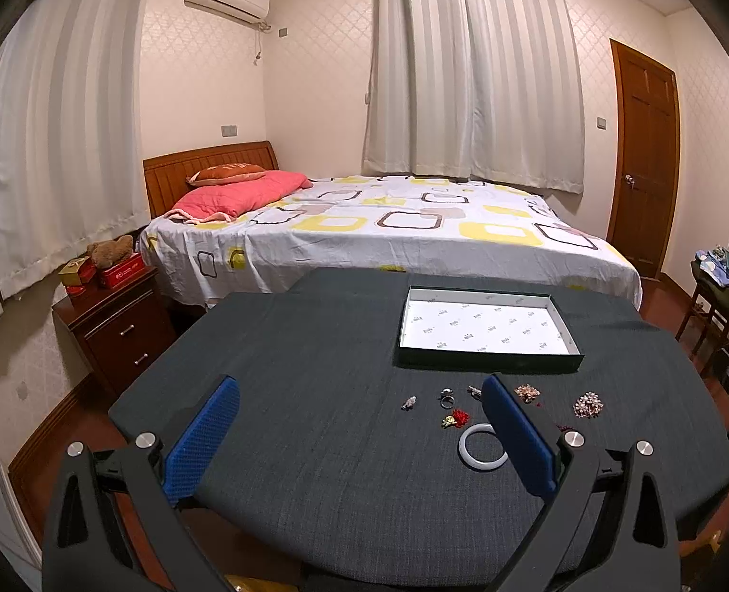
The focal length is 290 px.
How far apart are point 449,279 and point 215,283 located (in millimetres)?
868

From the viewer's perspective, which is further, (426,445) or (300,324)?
(300,324)

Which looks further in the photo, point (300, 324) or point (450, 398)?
point (300, 324)

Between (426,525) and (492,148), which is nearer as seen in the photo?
(426,525)

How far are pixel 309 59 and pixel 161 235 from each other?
1.84m

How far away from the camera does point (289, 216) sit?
1133mm

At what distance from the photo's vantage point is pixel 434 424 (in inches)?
14.06

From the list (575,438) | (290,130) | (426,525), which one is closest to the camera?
(575,438)

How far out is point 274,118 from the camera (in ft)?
6.84

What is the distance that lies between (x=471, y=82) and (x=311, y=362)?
2086 mm

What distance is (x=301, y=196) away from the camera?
1543mm

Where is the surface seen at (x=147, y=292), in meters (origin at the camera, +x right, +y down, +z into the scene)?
(-0.884, -0.014, 0.963)

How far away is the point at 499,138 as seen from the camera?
1.68 metres

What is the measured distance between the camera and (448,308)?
0.60m

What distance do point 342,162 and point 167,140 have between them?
4.403 feet

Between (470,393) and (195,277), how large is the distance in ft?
3.62

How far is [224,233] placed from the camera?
0.99 metres

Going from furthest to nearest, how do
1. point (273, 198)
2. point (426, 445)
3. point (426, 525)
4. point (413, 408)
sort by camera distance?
point (273, 198)
point (413, 408)
point (426, 445)
point (426, 525)

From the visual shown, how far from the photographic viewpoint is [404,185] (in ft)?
5.61

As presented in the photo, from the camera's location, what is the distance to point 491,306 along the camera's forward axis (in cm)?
59.4

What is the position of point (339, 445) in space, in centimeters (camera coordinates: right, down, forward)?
(-3.2, 18.8, 33.6)

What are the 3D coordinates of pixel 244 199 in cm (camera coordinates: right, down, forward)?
(-58.3, -47.0, 128.8)

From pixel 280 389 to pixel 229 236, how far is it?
0.77 meters
